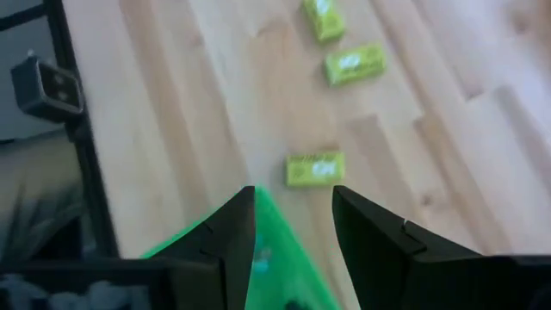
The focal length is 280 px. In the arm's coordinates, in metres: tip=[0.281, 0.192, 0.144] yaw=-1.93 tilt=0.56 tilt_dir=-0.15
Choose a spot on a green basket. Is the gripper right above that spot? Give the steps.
Green basket: pixel (268, 257)
Where the gripper would land: (308, 205)
Gap right in the picture ≈ -0.037 m
Gap up in the picture ≈ -0.047 m
Picture right, in the arm's axes = (cos(yaw), sin(yaw)) = (cos(-1.93), sin(-1.93)) = (-0.352, -0.936)
Picture up, in the arm's axes = (-sin(yaw), cos(yaw)) = (0.936, -0.352)
Move = gap right * picture right + gap up * picture up = -0.037 * (-0.352, -0.936) + (-0.047) * (0.936, -0.352) = (-0.031, 0.051) m
New position = tip + move = (0.281, 0.192) + (-0.031, 0.051) = (0.250, 0.243) m
Distance to move = sqrt((-0.031)^2 + 0.051^2) = 0.060 m
Lined up (within 0.02 m)? 0.060 >= 0.02, so no
